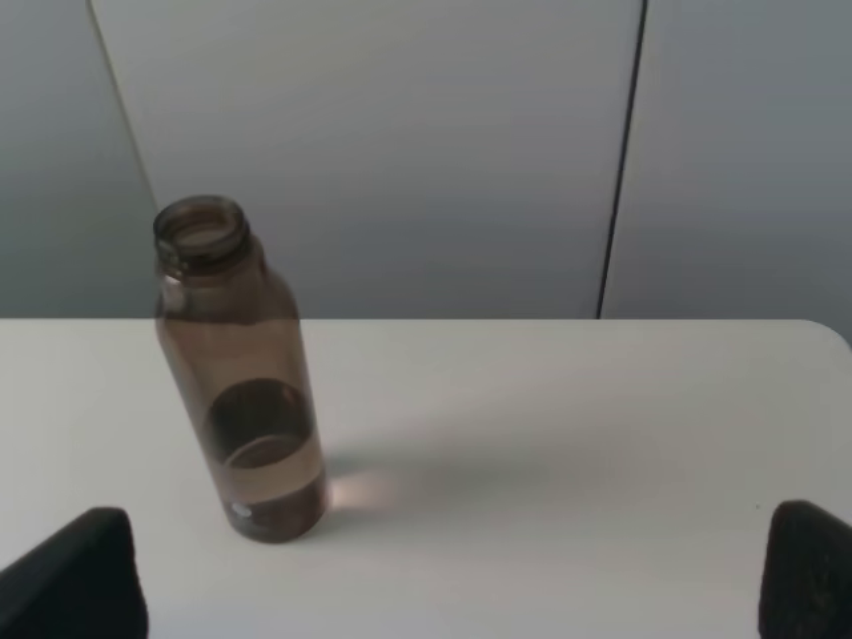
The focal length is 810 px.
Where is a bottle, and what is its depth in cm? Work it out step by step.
Position in the image: (229, 333)
Edges: (180, 391), (302, 344)
Size in the image = √((302 − 180)² + (391 − 344)²) = 131 px
True size ≈ 6.2 cm
Distance from the camera = focal length × true size / size in the image = 810 × 6.2 / 131 = 38.3 cm
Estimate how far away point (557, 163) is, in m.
0.674
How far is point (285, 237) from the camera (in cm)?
74.2
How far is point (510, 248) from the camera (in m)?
0.743
